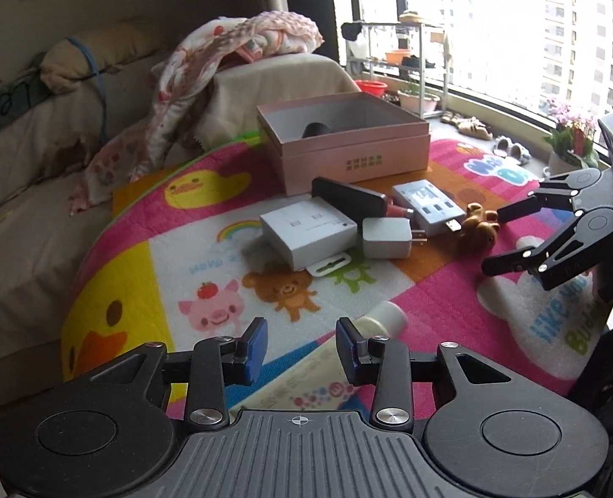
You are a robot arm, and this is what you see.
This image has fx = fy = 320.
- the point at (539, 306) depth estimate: 21.0 cm.
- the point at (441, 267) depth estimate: 26.1 cm.
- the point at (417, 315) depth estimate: 22.6 cm.
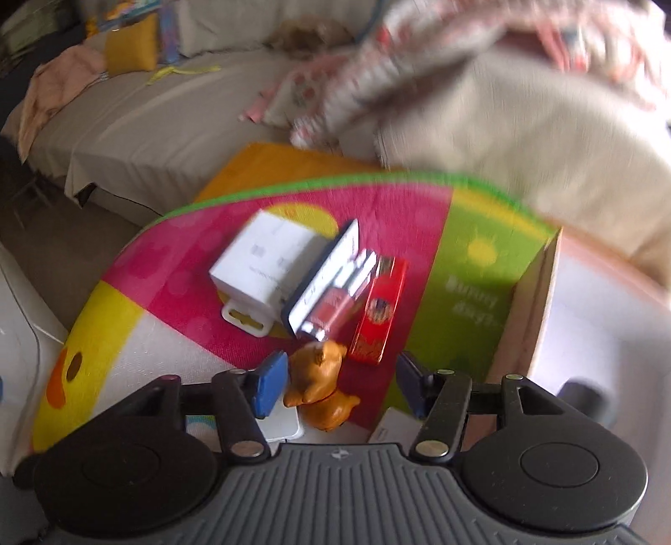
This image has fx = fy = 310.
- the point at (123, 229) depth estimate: 95.6 cm.
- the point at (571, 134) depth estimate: 18.1 cm.
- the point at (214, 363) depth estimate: 19.6 cm.
